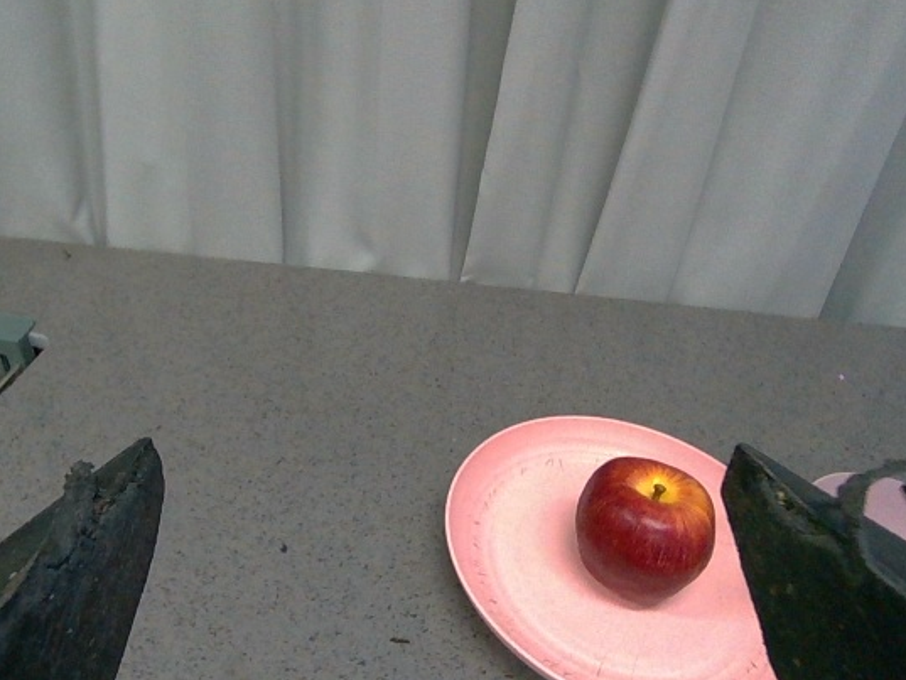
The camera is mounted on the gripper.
left-right and up-down from the gripper axis to the plate located at (682, 660) ... right by 16cm / down by 28cm
the apple located at (643, 515) lateral side vs the fingertips ... right
TCP advance needed to reach the apple located at (643, 515) ... 20cm
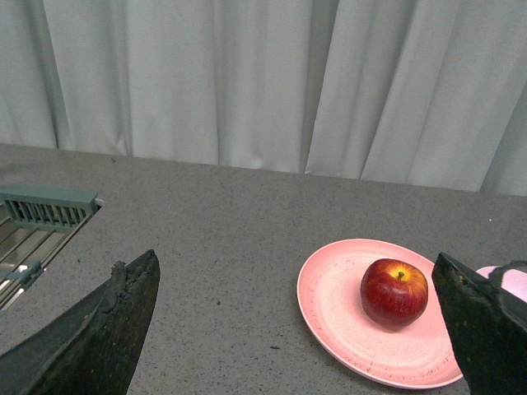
left-right and up-down from the gripper axis to the plate located at (412, 357) ... right by 17cm / down by 28cm
the apple located at (394, 287) lateral side vs the fingertips ... right
TCP advance needed to reach the plate located at (412, 357) ... 16cm
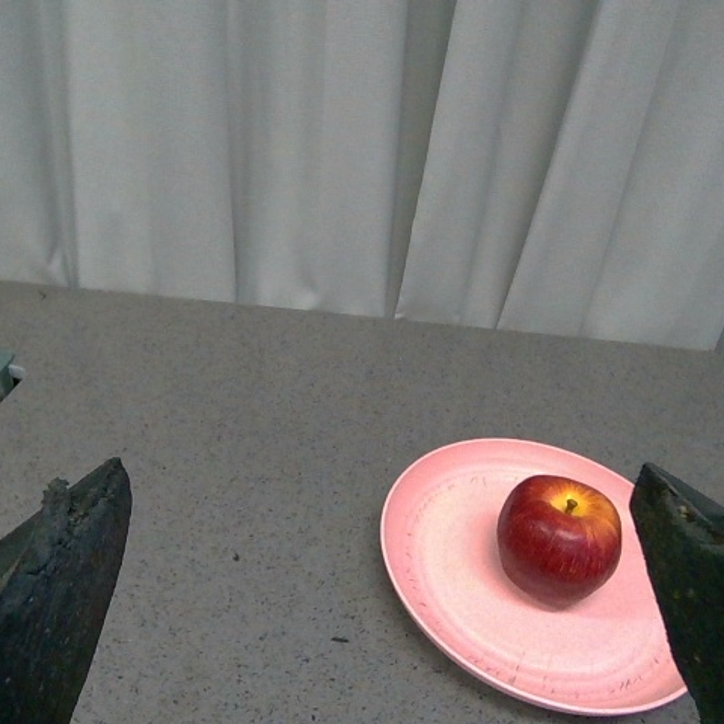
left-right and up-down from the gripper axis to the apple located at (557, 531) ... right by 14cm / down by 21cm
the plate located at (595, 656) lateral side vs the fingertips ... right
TCP advance needed to reach the plate located at (595, 656) ... 16cm
